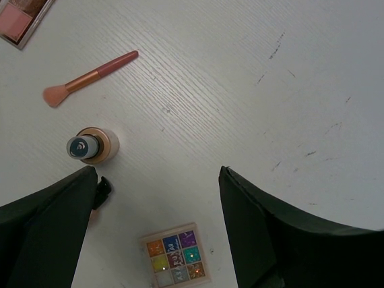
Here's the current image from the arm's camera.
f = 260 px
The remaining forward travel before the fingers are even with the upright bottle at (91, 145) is 5cm.
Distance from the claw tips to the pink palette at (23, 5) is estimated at 28cm.
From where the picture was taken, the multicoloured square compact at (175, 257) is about 31cm away.
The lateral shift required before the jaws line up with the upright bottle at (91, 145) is 6cm to the left.
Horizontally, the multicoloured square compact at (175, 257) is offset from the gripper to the right.
